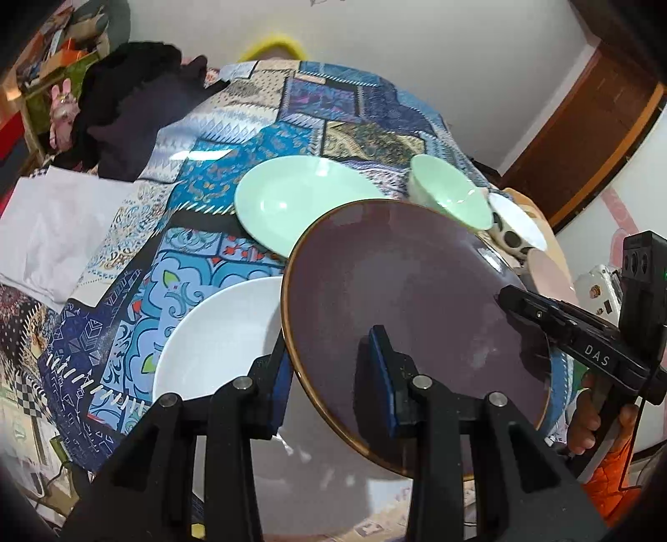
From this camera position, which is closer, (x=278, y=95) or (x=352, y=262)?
(x=352, y=262)

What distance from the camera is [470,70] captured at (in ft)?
3.681

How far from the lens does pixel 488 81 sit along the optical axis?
1.180 meters

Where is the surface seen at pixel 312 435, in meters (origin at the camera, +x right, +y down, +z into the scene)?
(-0.015, 0.114, 0.149)

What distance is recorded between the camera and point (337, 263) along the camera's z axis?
13.4cm

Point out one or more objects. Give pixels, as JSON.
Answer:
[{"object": "white cloth", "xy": [54, 225]}]

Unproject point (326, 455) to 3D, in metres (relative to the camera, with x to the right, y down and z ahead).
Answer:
(-0.005, 0.126, 0.141)

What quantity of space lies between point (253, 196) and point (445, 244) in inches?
7.96

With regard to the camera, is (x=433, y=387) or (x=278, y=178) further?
(x=278, y=178)

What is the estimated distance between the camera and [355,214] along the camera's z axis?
0.147 metres

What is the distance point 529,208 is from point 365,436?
1.865 ft

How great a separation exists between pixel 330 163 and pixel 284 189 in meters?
0.082

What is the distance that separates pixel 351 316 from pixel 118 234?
340 millimetres

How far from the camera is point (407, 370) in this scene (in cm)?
8.4

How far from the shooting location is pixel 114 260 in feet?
0.696

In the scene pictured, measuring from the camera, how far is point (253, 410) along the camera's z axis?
0.068m

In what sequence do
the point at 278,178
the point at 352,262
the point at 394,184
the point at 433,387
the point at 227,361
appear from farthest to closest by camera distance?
the point at 394,184 > the point at 278,178 > the point at 227,361 > the point at 352,262 > the point at 433,387

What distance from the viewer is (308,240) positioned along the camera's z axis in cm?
13.0
